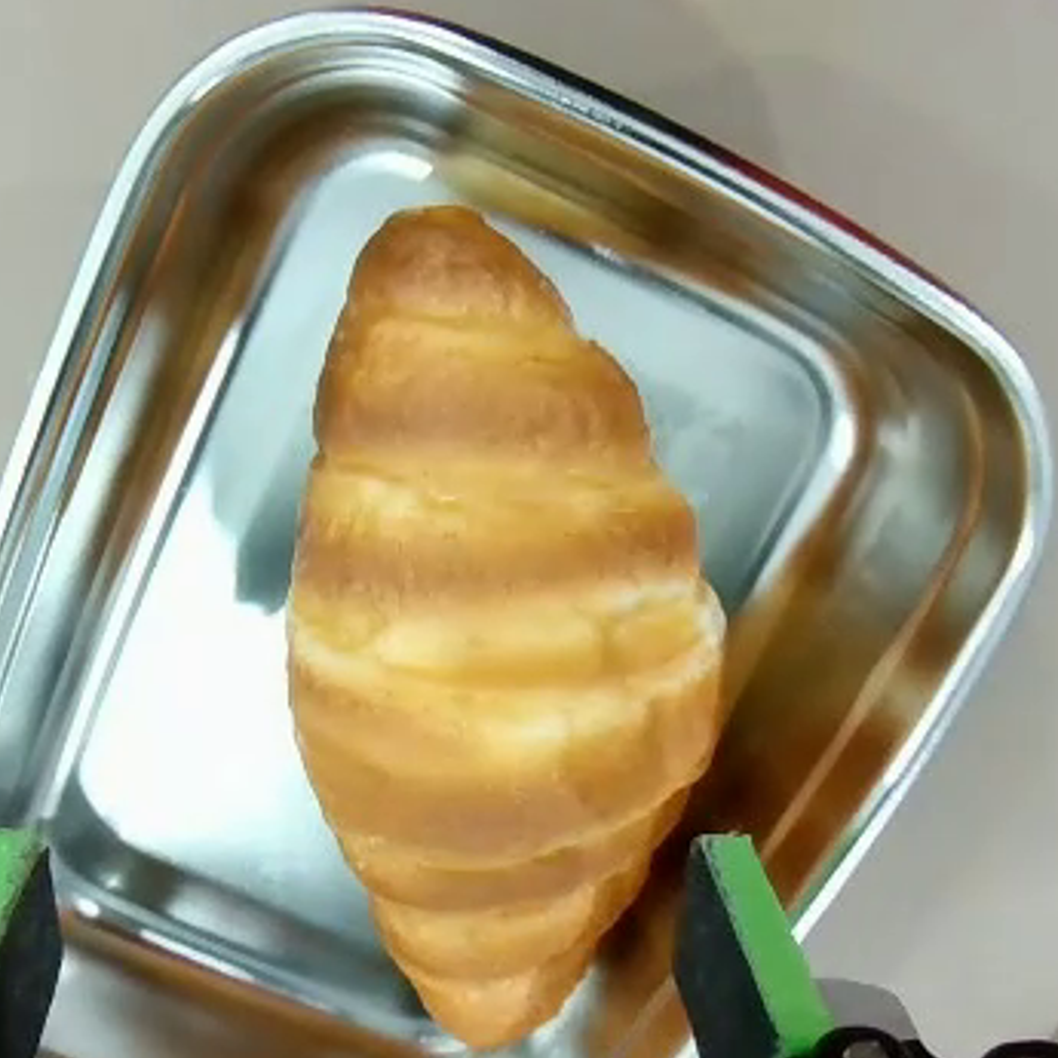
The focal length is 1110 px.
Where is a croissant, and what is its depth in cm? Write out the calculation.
Position in the image: (498, 614)
Edges: (289, 678), (697, 554)
Size in pixels = √((697 − 289)² + (678 − 554)²) = 426 px
Actual size ≈ 6.1 cm
Distance from the camera = focal length × actual size / size in pixels = 1110 × 6.1 / 426 = 15.9 cm
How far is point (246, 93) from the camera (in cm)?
12.7
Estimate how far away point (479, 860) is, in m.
0.16
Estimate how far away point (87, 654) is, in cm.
19.5
